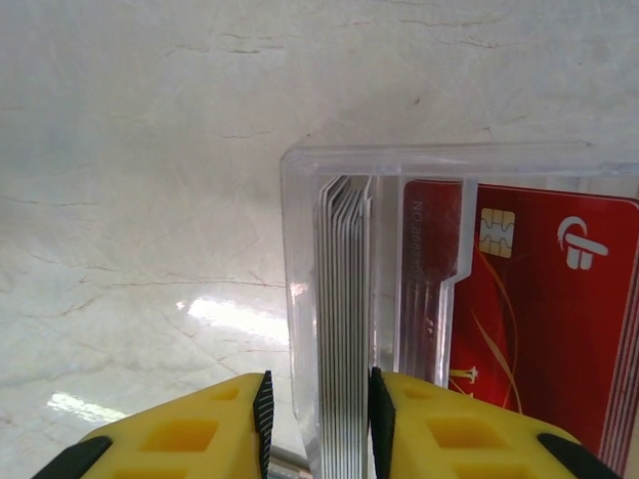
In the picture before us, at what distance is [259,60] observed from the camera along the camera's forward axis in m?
0.129

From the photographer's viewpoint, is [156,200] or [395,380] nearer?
[395,380]

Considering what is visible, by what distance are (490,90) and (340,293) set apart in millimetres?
82

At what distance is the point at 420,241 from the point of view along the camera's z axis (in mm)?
128

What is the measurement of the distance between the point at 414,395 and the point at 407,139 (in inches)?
3.23

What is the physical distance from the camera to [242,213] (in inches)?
5.66

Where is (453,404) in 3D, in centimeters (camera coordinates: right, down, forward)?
(2.4, 3.0, 7.2)

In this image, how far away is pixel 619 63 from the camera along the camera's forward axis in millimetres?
117

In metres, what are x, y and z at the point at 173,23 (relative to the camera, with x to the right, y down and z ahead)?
(-0.048, -0.071, 0.130)

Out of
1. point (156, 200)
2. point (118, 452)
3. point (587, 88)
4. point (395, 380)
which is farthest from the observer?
point (156, 200)

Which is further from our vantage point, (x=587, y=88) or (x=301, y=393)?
(x=301, y=393)

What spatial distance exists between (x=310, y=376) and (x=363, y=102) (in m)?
0.103

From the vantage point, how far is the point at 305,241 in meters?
0.143

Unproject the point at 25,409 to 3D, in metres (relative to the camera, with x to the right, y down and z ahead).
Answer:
(-0.137, 0.079, 0.182)

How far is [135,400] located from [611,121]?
0.671 feet

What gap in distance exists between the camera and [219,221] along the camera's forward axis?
0.478 feet

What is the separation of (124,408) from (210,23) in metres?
0.159

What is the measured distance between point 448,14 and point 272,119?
62mm

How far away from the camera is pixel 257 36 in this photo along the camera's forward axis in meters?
0.128

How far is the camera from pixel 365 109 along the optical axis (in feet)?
0.423

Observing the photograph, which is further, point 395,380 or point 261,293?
point 261,293

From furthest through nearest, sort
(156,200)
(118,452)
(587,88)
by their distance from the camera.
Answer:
(156,200) → (587,88) → (118,452)

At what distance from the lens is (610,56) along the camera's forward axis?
116 millimetres
